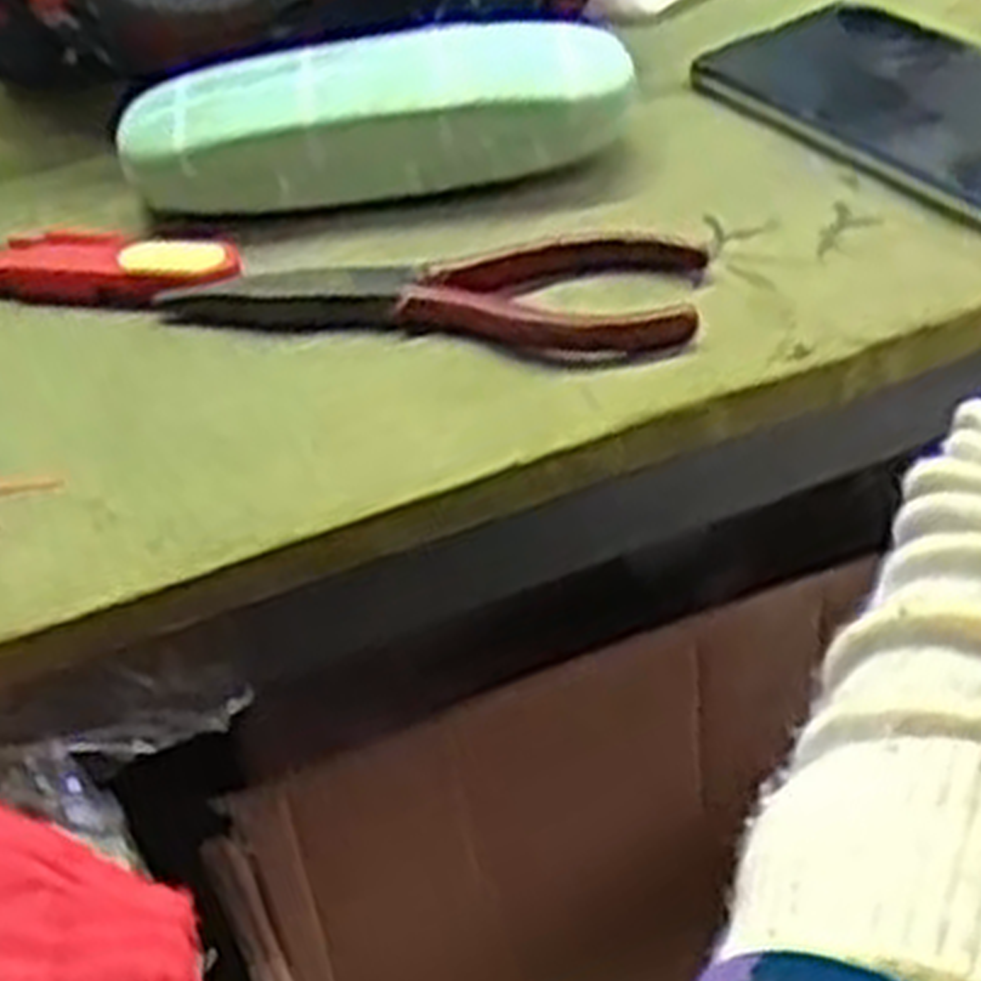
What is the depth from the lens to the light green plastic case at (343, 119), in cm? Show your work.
Edge pixels: (118, 162), (636, 75)
Real span across the line of sight: about 16.2 cm
Apparent span = sqrt((636 - 118)^2 + (162 - 75)^2) = 525 px
Focal length: about 1810 px
Depth = focal length * real span / apparent span = 1810 * 16.2 / 525 = 55.9 cm
